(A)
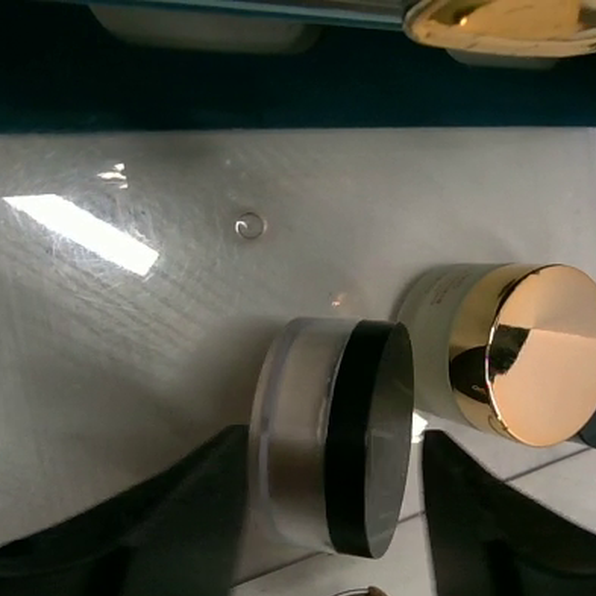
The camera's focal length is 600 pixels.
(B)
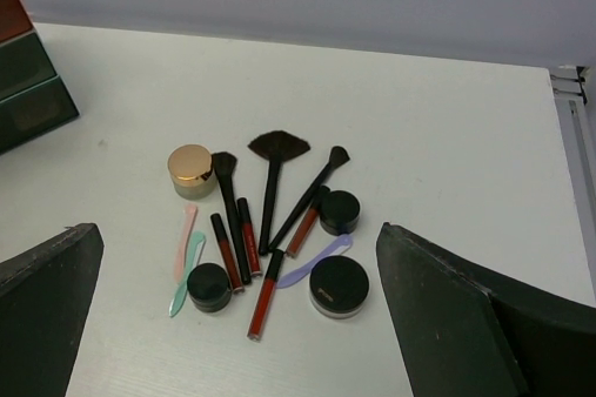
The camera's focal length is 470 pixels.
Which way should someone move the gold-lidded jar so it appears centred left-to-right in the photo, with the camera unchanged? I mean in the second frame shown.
Right.
